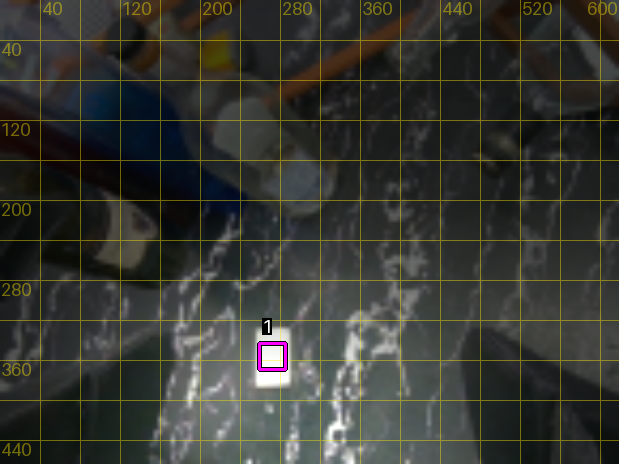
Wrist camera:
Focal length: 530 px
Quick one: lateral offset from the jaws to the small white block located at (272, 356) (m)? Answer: left: 0.059m
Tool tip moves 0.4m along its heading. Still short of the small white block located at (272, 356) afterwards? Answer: no
